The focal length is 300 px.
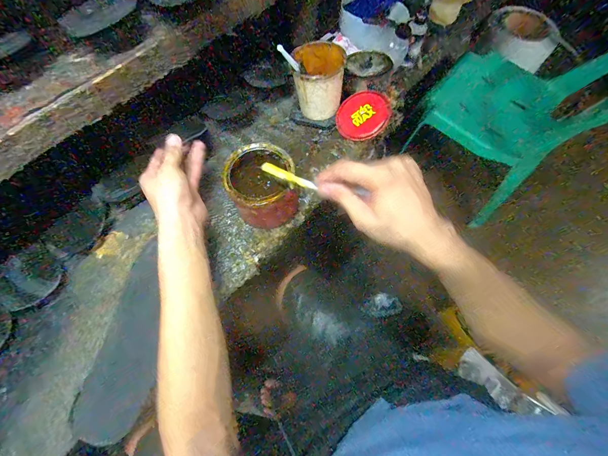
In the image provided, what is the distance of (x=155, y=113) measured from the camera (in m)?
0.51

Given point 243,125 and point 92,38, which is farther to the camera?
point 243,125

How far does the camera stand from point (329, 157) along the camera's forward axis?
0.55 meters

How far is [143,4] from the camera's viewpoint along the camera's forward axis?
1.519 ft

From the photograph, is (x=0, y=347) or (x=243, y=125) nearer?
(x=0, y=347)

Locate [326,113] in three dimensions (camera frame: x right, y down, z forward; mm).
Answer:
(40, -208, 540)

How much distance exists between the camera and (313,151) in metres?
0.55

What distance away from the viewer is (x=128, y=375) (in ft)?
1.45

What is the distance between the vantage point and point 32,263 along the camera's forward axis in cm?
43.9

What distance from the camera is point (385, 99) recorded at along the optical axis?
540 mm

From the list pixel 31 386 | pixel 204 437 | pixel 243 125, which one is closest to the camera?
pixel 204 437

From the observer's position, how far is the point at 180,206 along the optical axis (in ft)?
1.20

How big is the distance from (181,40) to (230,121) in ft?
0.48

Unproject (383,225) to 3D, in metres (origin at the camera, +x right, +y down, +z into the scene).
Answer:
(0.082, -0.002, 0.306)

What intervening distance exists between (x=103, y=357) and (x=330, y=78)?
1.800 ft

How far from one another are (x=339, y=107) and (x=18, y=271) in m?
0.58

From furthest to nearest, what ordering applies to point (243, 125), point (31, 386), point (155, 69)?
point (243, 125) → point (155, 69) → point (31, 386)

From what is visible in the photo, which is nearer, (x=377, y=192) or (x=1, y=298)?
(x=377, y=192)

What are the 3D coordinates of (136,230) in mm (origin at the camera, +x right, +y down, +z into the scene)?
(-280, 4, 496)

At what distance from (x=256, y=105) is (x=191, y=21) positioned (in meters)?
0.17

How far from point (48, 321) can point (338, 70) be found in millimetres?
596

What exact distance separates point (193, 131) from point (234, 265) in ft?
0.84

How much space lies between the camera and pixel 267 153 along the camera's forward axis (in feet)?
1.46
